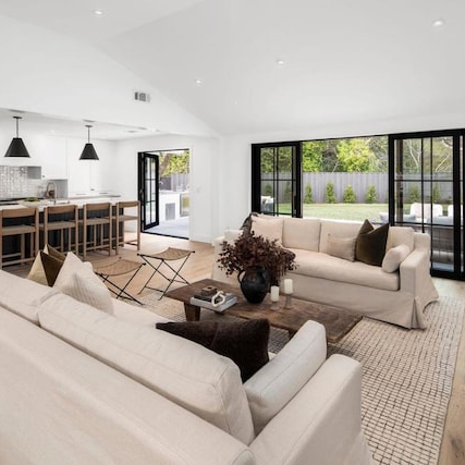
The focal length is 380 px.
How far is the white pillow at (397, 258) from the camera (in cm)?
362.1
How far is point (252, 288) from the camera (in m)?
3.051
